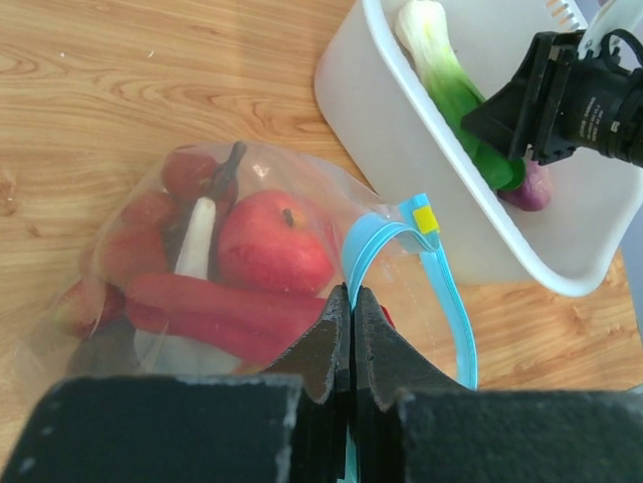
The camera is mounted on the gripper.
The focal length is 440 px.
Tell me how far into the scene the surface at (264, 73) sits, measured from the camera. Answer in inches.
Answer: Around 16.7 inches.
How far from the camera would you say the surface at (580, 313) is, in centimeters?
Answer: Looks like 57.7 centimeters.
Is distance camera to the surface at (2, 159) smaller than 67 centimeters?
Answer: Yep.
